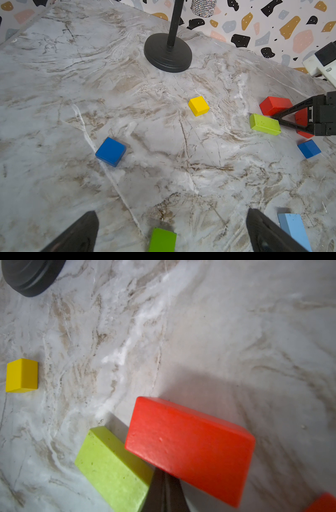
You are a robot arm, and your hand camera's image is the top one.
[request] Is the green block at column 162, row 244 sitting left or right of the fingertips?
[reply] left
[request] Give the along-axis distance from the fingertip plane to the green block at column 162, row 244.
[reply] approx. 44 mm
